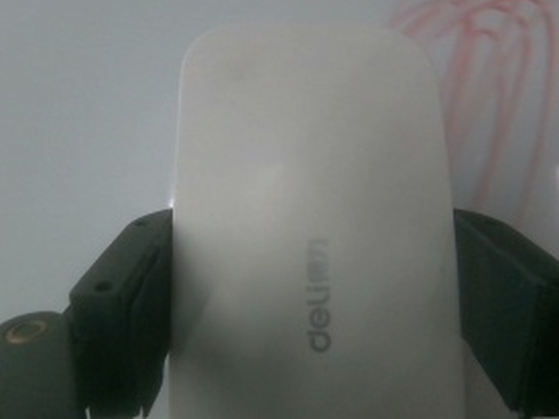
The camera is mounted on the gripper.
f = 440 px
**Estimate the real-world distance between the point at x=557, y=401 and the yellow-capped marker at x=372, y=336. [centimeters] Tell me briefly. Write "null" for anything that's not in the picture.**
null

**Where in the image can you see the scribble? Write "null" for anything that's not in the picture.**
x=499, y=62

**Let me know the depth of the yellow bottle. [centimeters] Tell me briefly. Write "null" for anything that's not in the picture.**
null

